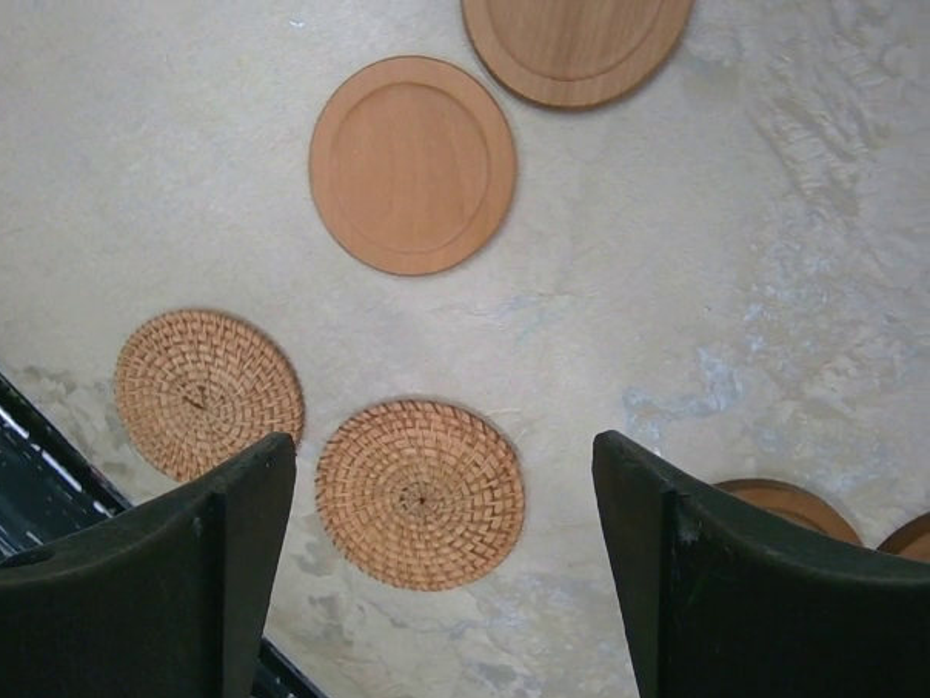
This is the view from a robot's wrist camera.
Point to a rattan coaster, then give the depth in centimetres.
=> (421, 493), 30.6 centimeters
